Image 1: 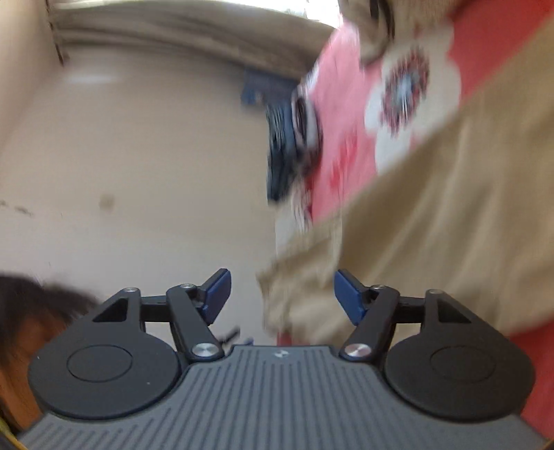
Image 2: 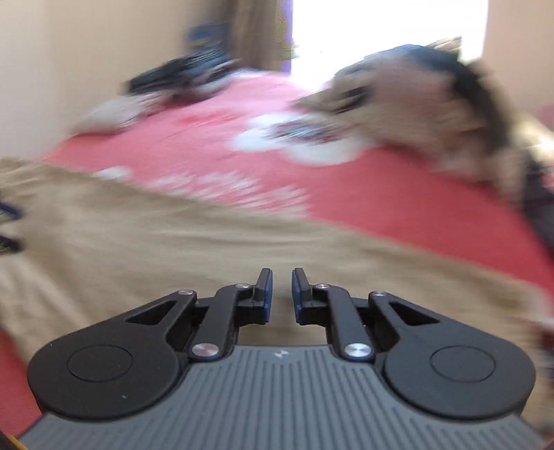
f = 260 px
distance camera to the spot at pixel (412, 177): 0.8 ft
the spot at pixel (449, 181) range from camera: 0.8 ft
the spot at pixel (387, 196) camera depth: 0.7 ft
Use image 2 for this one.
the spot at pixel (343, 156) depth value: 0.9 ft
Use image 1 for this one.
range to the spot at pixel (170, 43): 4.5 ft
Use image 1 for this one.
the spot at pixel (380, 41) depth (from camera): 1.1 ft
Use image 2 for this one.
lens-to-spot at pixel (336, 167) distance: 0.8 ft
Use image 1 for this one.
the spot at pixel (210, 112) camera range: 5.6 ft
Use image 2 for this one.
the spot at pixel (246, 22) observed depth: 4.7 ft
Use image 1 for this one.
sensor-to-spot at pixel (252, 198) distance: 5.2 ft
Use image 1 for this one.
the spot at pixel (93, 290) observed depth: 3.8 ft
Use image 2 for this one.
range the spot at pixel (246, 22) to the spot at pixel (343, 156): 5.9 ft
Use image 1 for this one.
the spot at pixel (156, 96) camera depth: 5.2 ft
